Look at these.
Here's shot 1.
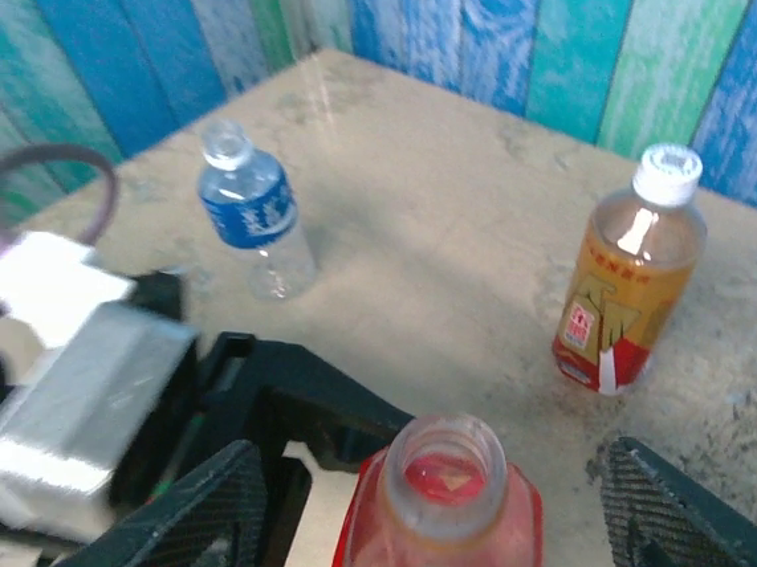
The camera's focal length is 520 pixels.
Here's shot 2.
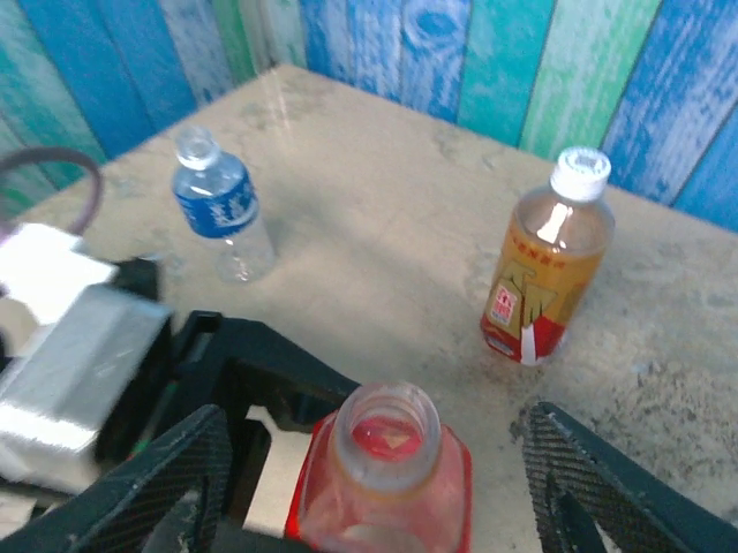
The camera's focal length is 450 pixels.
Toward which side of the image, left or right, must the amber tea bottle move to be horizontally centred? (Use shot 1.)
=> Left
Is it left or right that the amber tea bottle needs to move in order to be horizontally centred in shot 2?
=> Left
